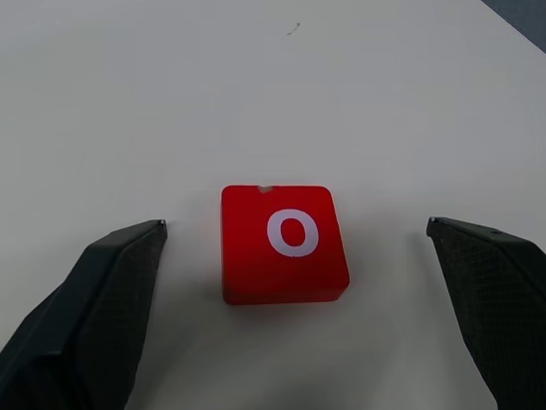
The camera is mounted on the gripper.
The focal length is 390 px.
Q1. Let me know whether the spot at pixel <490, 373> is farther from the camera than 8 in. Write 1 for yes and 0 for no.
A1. 0

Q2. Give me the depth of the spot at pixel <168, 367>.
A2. around 3.6 in

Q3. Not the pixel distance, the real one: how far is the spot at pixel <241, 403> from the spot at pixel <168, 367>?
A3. around 0.7 in

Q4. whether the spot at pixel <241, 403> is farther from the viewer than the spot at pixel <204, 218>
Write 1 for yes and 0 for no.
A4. 0

